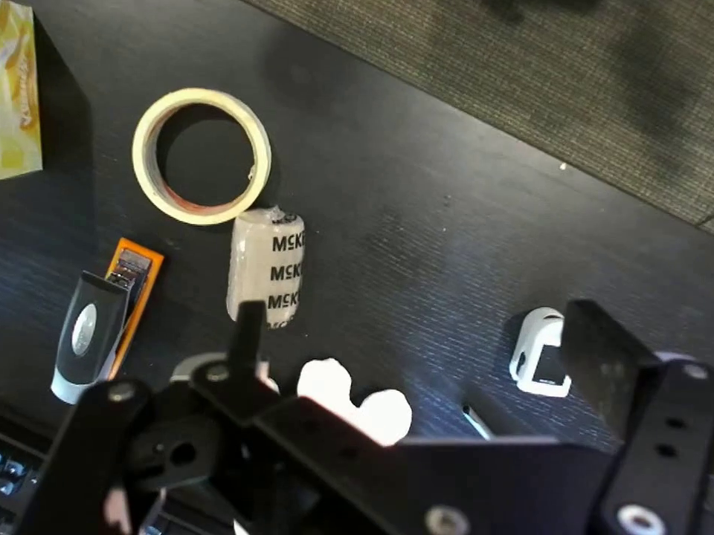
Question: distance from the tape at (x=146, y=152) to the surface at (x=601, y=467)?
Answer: 0.351 m.

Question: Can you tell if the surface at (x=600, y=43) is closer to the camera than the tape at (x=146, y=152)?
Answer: No.

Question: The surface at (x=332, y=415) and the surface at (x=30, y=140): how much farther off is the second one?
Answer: 0.275 m.

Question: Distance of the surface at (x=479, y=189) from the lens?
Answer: 0.411 m.

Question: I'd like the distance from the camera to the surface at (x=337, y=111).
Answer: 0.390 m.

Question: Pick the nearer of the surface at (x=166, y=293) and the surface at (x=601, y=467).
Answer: The surface at (x=601, y=467).

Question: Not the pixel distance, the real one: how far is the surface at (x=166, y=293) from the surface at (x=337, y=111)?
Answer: 0.193 m.

